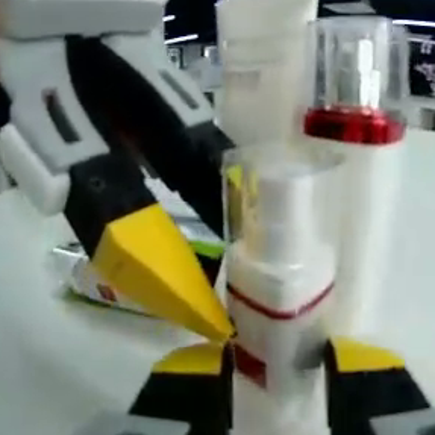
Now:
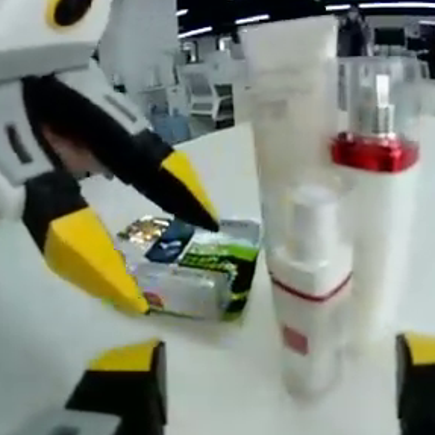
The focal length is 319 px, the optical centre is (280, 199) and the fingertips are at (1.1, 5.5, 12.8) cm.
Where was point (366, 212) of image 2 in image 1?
[343, 191]
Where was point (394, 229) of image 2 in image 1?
[374, 212]
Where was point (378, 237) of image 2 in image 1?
[356, 221]
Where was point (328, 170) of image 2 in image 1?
[302, 143]
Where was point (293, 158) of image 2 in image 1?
[264, 132]
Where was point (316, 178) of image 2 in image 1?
[288, 151]
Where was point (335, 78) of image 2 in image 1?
[314, 42]
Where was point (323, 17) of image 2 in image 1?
out of view
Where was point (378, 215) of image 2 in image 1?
[356, 193]
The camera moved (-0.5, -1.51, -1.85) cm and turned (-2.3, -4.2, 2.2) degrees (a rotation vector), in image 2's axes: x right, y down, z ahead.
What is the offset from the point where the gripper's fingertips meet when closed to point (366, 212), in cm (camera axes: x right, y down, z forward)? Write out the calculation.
Match in image 1: (343, 191)
Lens distortion: small
Without the rotation = (343, 191) rotated by (2.3, 4.2, -2.2) degrees = (367, 175)
Disparity in y = 175 - 212 = -37 px
Pixels from centre = 175 - 199 = -24 px
Depth = (focal length * move down - pixels from centre * move ahead) / disparity = (319 * (-1.51) - (-24) * (-1.85)) / (-37) = (-481.69 - 44.4) / (-37) = -526.09 / (-37) = 14.2 cm
Right of the camera = (x - centre x) * depth / focal length = (366 - 280) * 14.2 / 319 = 3.8 cm
Down from the camera = (y - centre y) * depth / focal length = (212 - 199) * 14.2 / 319 = 0.6 cm
From the fingertips = (right, down, depth) - fingertips = (3.8, 0.6, 14.2) - (1.1, 5.5, 12.8) = (2.7, -4.9, 1.4) cm
Between the fingers? no
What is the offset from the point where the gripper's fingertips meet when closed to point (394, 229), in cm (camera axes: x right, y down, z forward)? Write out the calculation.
Match in image 1: (374, 212)
Lens distortion: small
Without the rotation = (374, 212) rotated by (2.3, 4.2, -2.2) degrees = (400, 195)
Disparity in y = 195 - 229 = -34 px
Pixels from centre = 195 - 199 = -4 px
Depth = (focal length * move down - pixels from centre * move ahead) / disparity = (319 * (-1.51) - (-4) * (-1.85)) / (-34) = (-481.69 - 7.4) / (-34) = -489.09 / (-34) = 14.4 cm
Right of the camera ≈ 5.4 cm
Down from the camera ≈ 1.4 cm
From the fingertips = (right, down, depth) - fingertips = (5.4, 1.4, 14.4) - (1.1, 5.5, 12.8) = (4.3, -4.1, 1.6) cm
Between the fingers? no
